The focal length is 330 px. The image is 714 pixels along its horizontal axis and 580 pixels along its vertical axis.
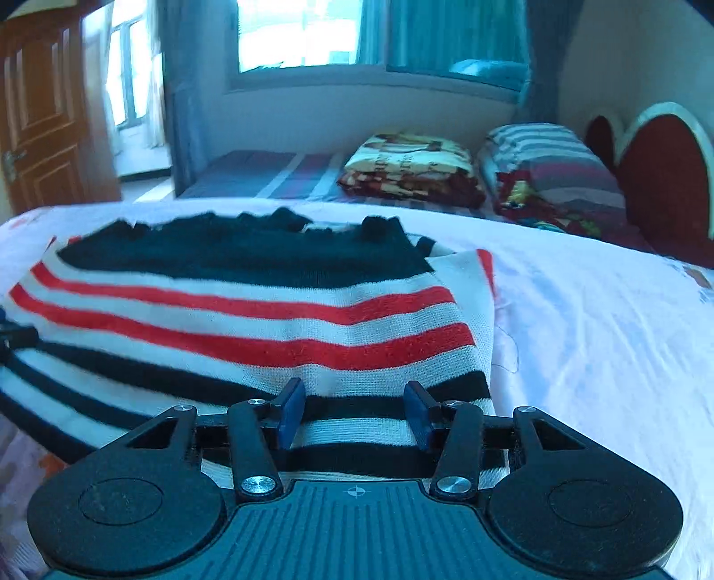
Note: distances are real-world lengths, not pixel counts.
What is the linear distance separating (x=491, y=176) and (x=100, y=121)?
254.2cm

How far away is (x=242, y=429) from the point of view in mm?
80

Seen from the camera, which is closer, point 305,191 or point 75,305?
point 75,305

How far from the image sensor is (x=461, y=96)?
4.496ft

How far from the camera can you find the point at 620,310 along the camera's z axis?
23.7cm

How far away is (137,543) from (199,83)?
78.97 inches

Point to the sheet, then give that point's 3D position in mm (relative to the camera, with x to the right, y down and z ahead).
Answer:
(603, 335), at (199, 21, 213)

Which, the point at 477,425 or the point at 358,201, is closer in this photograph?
the point at 477,425

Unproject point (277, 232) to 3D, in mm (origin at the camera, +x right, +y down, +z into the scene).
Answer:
(-72, -70, 295)

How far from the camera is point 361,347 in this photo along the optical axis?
0.186 meters

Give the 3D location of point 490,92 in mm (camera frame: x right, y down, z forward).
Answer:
(696, -1123, 1349)

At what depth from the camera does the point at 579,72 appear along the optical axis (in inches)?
43.08

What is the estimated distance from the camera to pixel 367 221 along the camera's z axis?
29.0 centimetres

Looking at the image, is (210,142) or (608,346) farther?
(210,142)

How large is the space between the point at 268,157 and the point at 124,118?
113.80 inches

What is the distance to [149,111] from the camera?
2.562 m

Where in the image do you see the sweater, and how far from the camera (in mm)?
(268, 312), 198 mm

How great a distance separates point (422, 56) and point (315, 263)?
6.056 ft

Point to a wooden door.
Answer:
[40, 112]

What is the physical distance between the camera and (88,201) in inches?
64.51
